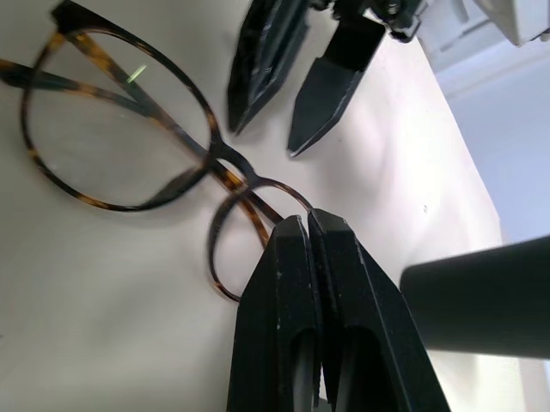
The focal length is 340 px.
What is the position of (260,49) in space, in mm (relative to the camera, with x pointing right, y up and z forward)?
(-3, 56, 121)

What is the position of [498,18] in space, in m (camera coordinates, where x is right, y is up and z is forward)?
(0.082, 0.068, 0.121)

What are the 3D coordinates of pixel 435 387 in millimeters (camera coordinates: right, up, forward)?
(26, -29, 53)

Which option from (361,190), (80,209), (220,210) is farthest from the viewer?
(361,190)

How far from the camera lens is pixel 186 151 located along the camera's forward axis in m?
0.127

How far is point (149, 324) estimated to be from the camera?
10.2 cm

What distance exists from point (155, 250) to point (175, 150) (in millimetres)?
38

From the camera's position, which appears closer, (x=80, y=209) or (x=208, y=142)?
(x=80, y=209)

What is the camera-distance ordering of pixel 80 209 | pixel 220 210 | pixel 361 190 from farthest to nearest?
pixel 361 190 → pixel 220 210 → pixel 80 209

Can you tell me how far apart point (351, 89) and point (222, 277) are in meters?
0.103

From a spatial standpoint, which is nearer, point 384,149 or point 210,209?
point 210,209

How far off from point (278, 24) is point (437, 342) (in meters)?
0.198

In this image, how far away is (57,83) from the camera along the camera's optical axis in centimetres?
9.9

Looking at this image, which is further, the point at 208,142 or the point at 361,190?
the point at 361,190

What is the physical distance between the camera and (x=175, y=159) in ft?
0.405

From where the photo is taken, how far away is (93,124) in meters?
0.106

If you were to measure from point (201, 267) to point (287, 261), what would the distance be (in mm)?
58

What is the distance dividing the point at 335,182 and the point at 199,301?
0.112 meters

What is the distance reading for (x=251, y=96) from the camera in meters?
0.127

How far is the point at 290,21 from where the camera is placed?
0.419ft

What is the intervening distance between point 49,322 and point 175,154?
0.066m

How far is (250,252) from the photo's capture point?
137mm

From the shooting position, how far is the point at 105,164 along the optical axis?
10.5 centimetres
